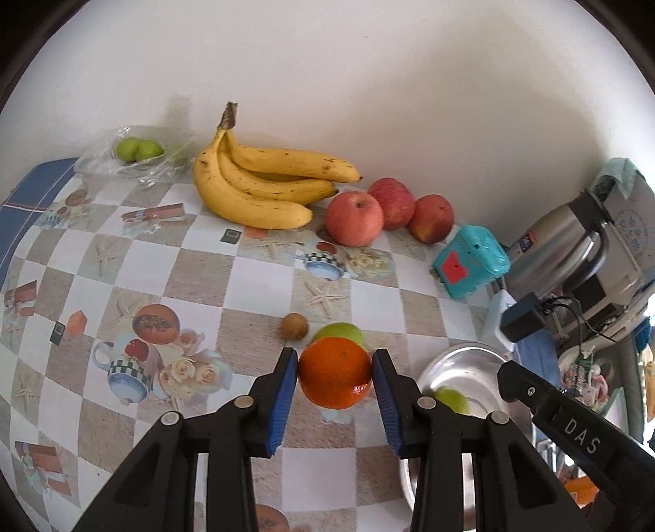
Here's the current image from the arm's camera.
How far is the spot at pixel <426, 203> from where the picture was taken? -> I'd estimate 35.0 cm.
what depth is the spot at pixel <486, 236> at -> I'd estimate 29.9 cm.
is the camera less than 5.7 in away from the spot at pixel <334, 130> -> no
